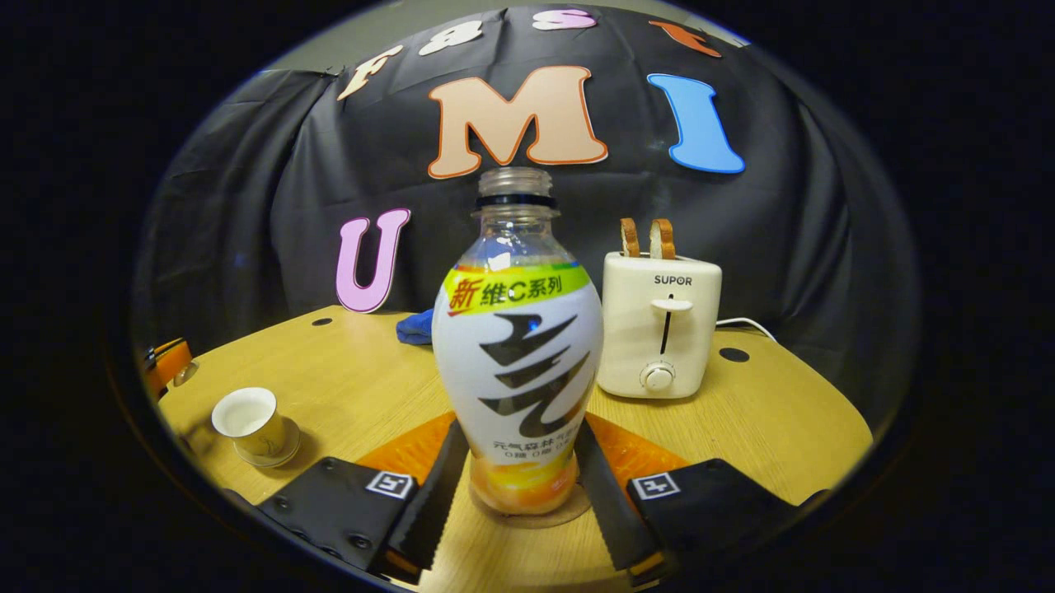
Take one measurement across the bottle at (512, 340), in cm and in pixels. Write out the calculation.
Real size ≈ 5.6 cm
Edges: (433, 340), (601, 340)
Size in pixels = 601 - 433 = 168 px
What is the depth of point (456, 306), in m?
0.078
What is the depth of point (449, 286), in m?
0.082
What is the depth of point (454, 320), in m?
0.078
